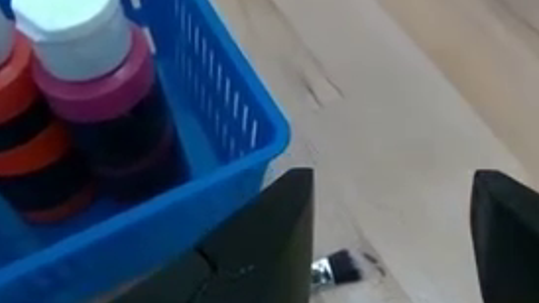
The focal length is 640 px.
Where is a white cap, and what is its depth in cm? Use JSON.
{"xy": [65, 2], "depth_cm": 16.8}
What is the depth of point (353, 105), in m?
0.275
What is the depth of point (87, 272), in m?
0.195
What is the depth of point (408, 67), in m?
0.288
